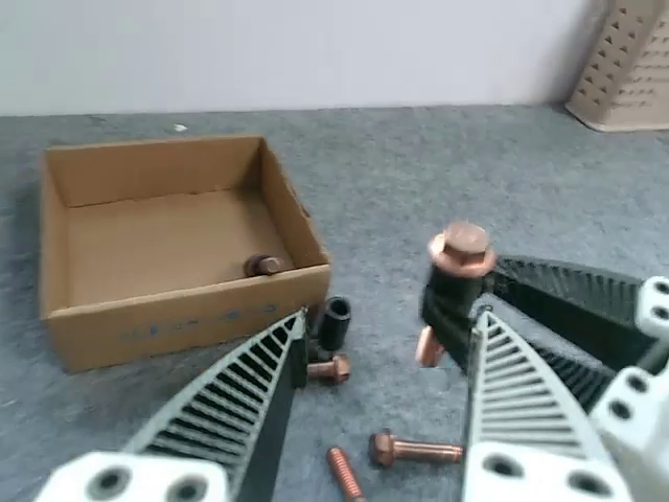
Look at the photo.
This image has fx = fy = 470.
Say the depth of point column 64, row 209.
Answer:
0.340 m
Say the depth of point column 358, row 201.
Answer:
0.414 m
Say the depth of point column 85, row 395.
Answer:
0.254 m
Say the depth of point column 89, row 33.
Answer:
0.397 m
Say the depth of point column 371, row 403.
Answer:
0.278 m
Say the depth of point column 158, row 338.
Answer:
0.265 m
